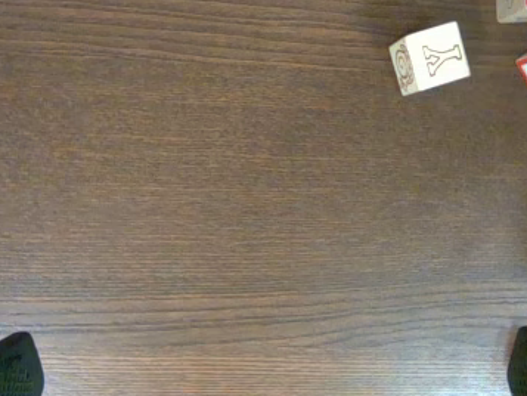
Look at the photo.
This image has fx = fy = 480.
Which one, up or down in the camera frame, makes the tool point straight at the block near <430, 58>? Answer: up
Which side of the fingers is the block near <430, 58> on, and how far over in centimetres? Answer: right 8.2
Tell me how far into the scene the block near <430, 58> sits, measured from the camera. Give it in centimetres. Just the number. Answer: 25.6
